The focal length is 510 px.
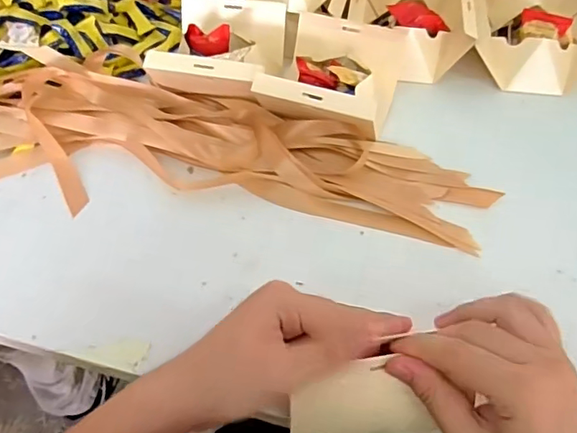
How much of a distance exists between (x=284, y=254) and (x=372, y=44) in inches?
10.68

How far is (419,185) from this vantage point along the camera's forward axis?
511 mm

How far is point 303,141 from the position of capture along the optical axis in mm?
552

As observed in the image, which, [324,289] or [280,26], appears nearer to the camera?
[324,289]

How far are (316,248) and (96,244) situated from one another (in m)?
0.20

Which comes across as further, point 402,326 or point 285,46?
point 285,46

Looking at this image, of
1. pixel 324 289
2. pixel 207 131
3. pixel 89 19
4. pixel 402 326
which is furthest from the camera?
pixel 89 19

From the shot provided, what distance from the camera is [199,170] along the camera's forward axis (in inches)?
20.85

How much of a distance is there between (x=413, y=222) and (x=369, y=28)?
23.8 cm

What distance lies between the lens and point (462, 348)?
0.32 m

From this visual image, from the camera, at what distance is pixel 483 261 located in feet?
1.52

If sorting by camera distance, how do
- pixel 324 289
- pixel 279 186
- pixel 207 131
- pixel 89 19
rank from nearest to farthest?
pixel 324 289 → pixel 279 186 → pixel 207 131 → pixel 89 19

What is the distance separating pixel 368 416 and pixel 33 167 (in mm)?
406

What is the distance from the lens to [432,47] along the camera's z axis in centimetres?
60.3

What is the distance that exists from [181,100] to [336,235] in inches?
9.17

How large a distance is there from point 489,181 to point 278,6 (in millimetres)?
315

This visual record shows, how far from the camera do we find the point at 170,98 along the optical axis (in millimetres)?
565

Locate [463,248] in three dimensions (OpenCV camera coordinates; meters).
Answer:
(0.162, 0.030, 0.470)

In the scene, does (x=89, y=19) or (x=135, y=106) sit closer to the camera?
(x=135, y=106)

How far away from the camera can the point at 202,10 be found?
612 mm

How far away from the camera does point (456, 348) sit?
318 mm

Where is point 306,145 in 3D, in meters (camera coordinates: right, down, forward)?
(0.019, -0.076, 0.551)

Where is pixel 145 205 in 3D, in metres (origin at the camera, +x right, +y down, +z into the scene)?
(-0.139, -0.011, 0.504)
